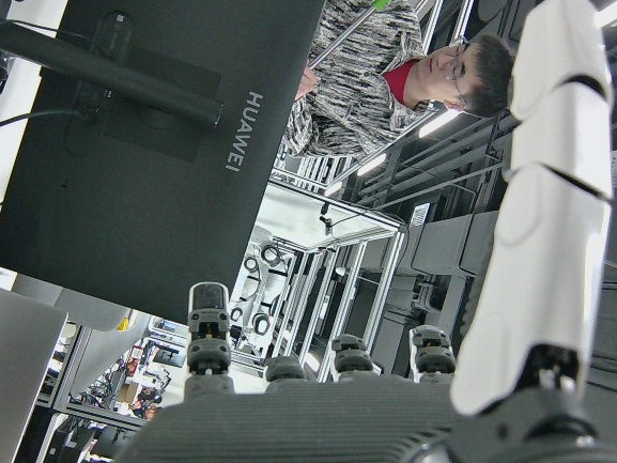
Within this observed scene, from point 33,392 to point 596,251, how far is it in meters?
0.781

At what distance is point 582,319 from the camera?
7.6 cm

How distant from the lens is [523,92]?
9.8 centimetres

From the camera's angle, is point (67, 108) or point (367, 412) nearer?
point (367, 412)

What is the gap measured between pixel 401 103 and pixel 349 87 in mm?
164

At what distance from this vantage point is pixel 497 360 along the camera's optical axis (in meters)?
0.079

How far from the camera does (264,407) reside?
100 mm

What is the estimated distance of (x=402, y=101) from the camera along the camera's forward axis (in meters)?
1.487

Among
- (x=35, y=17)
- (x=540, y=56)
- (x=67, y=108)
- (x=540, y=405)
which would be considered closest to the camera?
(x=540, y=405)

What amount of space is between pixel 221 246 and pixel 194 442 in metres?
0.561

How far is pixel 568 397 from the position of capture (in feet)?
0.236

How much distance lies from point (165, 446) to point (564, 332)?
0.072 metres

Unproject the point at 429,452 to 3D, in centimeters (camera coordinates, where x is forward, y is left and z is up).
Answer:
(8.5, -2.1, -3.8)

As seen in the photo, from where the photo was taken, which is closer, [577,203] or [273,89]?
[577,203]

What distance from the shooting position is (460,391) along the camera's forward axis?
0.084 metres

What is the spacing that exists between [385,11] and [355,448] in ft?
4.895

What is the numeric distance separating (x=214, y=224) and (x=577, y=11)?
0.574m

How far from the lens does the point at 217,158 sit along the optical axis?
64.3cm

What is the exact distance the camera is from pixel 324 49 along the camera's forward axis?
4.628ft

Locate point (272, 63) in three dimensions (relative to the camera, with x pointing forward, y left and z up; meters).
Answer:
(0.653, 0.047, 0.219)

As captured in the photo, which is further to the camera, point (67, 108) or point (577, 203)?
point (67, 108)

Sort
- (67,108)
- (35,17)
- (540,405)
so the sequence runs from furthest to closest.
(35,17), (67,108), (540,405)

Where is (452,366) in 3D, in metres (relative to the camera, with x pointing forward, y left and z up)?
(0.184, -0.054, -0.051)
